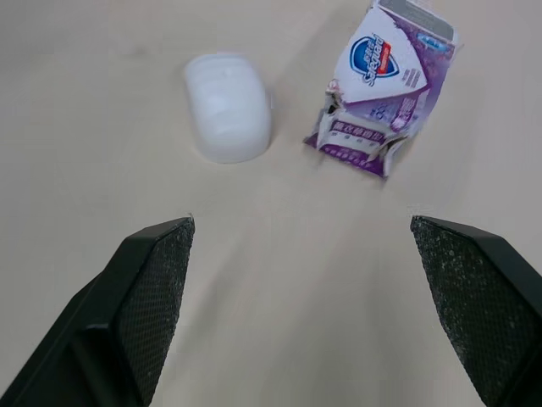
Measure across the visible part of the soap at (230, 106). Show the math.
Physical size ~ 3.9 cm
Edge pixels: (191, 114), (269, 99)
Size in pixels = sqrt((269 - 191)**2 + (114 - 99)**2) = 79 px
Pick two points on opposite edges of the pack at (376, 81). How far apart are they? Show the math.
Physical size ~ 4.6 cm
Edge pixels: (338, 62), (432, 109)
Size in pixels = sqrt((432 - 338)**2 + (109 - 62)**2) = 105 px
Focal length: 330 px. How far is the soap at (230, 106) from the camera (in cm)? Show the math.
Distance from the camera = focal length * physical size / size in pixels = 330 * 3.9 / 79 = 16.3 cm
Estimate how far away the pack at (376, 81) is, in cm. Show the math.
Distance from the camera = focal length * physical size / size in pixels = 330 * 4.6 / 105 = 14.5 cm
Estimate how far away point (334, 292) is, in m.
0.129
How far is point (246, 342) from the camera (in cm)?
11.8
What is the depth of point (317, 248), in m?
0.141
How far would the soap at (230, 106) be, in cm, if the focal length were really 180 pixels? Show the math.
Distance from the camera = focal length * physical size / size in pixels = 180 * 3.9 / 79 = 8.9 cm
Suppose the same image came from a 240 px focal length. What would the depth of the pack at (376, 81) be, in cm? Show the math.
Distance from the camera = focal length * physical size / size in pixels = 240 * 4.6 / 105 = 10.5 cm
